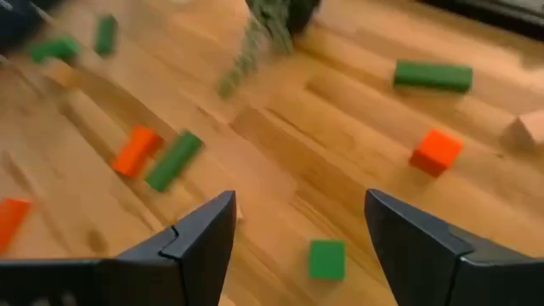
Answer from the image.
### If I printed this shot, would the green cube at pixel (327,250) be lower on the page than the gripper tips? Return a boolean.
True.

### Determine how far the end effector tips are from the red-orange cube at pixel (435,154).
19.3 centimetres.

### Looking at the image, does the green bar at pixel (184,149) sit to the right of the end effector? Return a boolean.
False

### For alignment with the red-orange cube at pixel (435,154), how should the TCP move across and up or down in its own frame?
13.3 centimetres right and 3.3 centimetres down.

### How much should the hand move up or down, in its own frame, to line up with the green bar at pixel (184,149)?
5.5 centimetres down.

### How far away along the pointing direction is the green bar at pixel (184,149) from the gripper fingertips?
21.0 centimetres.

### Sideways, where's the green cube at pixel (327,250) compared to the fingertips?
3.4 centimetres right.

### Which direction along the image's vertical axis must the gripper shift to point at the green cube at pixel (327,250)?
Down.

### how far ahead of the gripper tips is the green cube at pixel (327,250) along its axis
10.4 centimetres.

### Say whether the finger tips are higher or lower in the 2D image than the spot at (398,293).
Higher.

